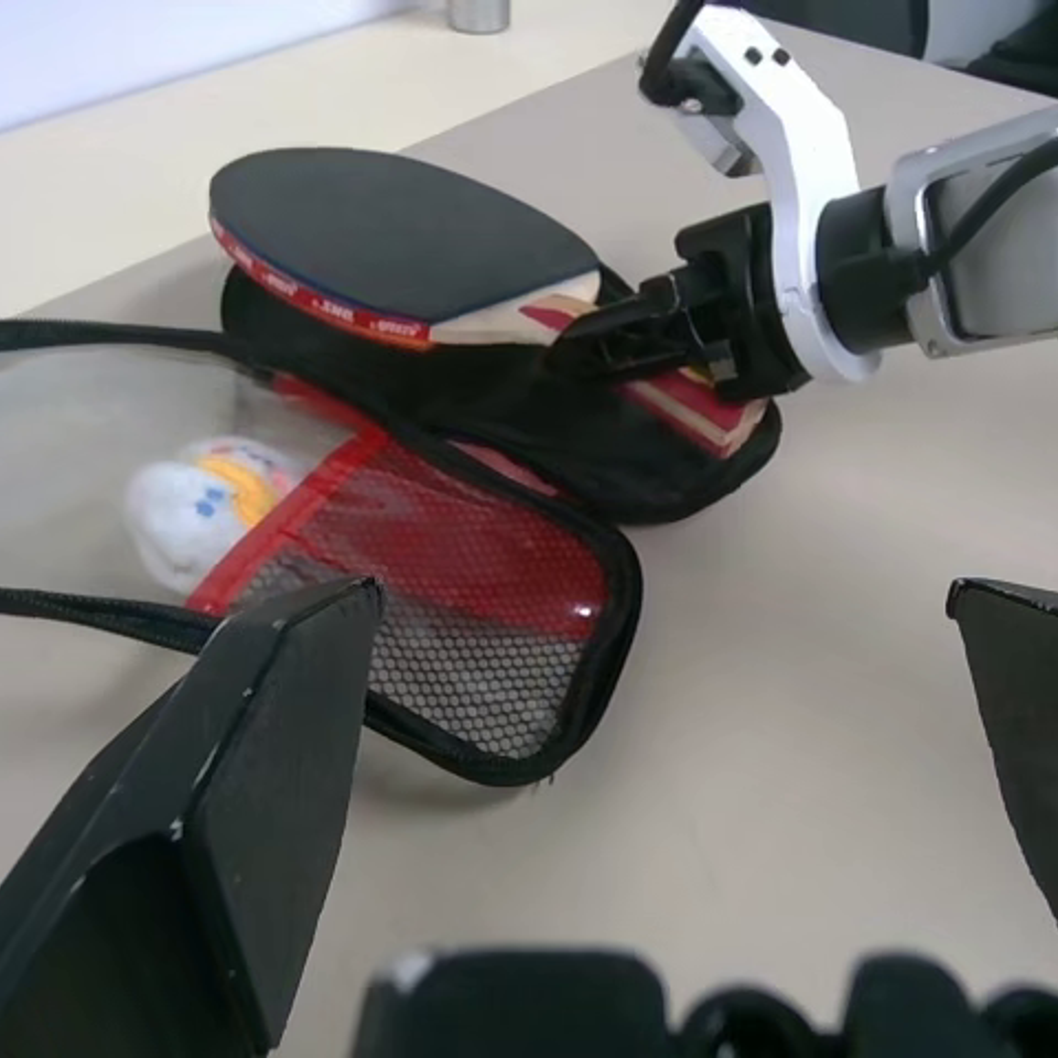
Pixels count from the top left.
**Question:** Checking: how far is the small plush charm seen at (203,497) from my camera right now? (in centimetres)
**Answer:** 25.9 centimetres

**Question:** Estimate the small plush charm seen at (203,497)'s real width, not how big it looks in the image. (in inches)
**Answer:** 2.1 inches

